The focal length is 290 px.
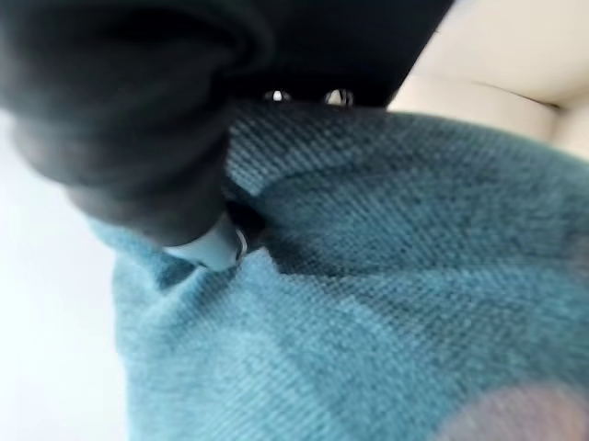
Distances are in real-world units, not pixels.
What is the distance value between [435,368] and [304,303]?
43 mm

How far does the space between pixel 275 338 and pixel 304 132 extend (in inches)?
2.65

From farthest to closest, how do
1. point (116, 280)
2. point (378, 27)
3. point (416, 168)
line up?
point (116, 280), point (416, 168), point (378, 27)

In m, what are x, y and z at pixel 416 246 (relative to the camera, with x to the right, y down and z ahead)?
(0.041, 0.004, 0.089)

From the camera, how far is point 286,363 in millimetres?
96

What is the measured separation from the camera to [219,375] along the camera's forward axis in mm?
107

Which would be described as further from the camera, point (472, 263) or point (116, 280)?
point (116, 280)

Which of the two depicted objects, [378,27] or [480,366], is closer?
[378,27]

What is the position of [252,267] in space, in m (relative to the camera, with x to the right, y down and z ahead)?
(-0.011, 0.013, 0.109)

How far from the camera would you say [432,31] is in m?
0.061

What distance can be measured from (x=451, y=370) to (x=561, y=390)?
2.9cm

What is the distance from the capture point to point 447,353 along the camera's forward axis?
0.087m

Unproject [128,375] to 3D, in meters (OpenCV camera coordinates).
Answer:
(-0.063, 0.058, 0.121)

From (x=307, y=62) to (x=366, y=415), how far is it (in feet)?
0.326

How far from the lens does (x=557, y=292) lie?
8.5 cm

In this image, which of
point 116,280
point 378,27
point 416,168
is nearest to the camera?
point 378,27

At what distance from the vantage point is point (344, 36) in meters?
0.061

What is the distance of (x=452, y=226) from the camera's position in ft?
0.281

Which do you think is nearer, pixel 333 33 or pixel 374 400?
pixel 333 33

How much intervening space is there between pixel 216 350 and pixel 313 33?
103mm

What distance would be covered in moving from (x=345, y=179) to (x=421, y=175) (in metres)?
0.022

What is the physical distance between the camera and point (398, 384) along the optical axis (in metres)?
0.088

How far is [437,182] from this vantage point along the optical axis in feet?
0.275
